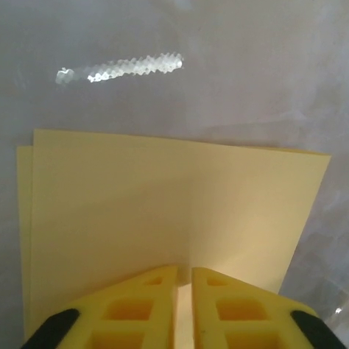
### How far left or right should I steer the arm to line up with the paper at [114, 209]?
0.018 m to the left

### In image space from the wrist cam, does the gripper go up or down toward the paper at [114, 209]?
up

